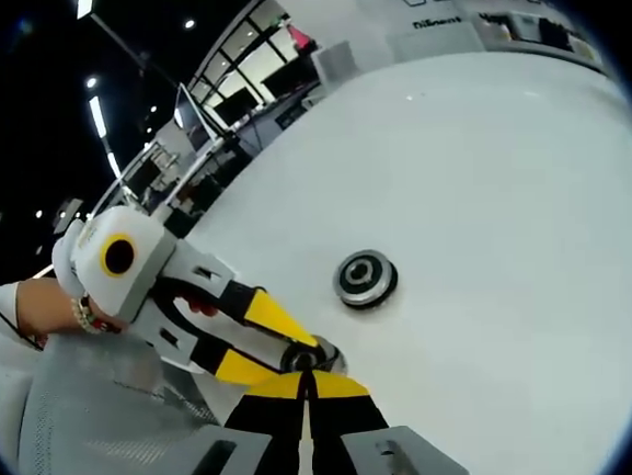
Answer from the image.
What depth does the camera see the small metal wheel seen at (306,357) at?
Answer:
4.9 in
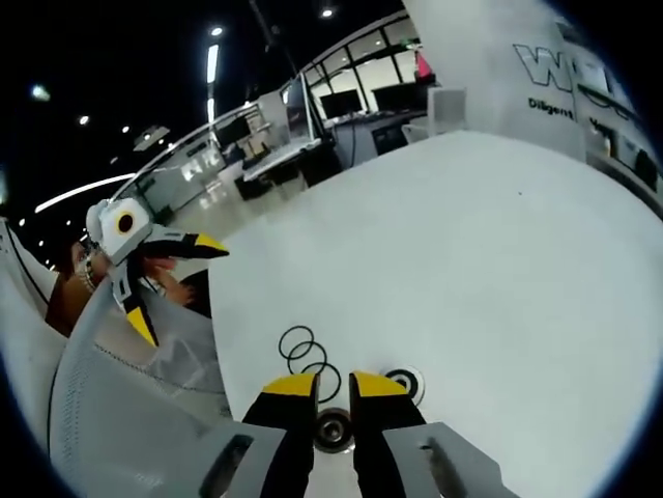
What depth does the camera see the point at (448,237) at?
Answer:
11.2 in
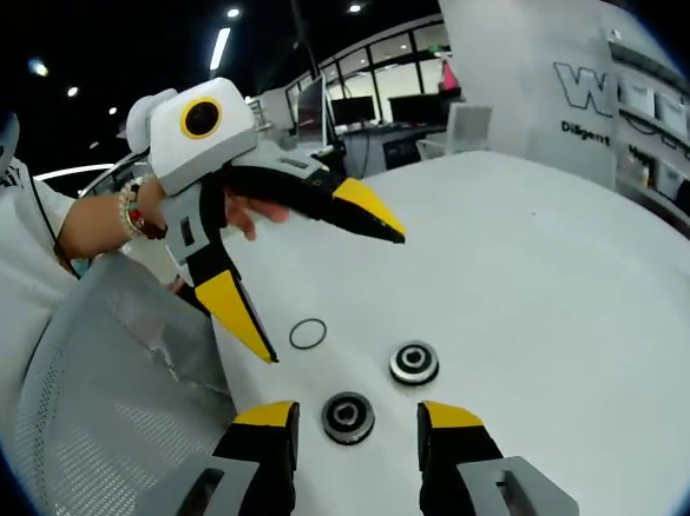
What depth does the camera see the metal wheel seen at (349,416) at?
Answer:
6.3 in
